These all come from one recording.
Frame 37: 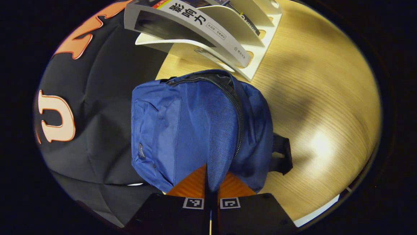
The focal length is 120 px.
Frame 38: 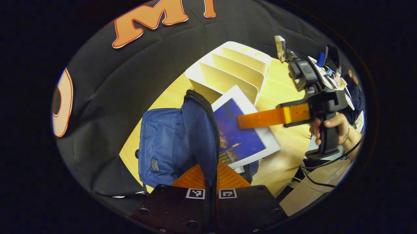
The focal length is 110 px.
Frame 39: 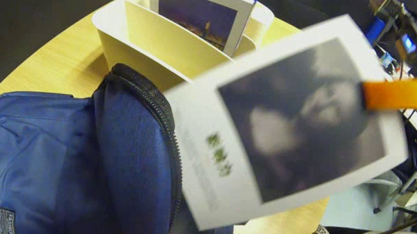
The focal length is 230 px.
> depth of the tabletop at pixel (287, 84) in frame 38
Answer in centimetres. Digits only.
37.7
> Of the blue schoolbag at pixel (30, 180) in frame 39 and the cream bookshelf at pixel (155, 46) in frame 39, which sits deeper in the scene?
cream bookshelf
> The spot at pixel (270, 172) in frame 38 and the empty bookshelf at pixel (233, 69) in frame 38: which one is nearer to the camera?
spot at pixel (270, 172) in frame 38
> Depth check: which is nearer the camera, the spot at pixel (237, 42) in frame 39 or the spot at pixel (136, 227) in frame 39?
spot at pixel (136, 227) in frame 39
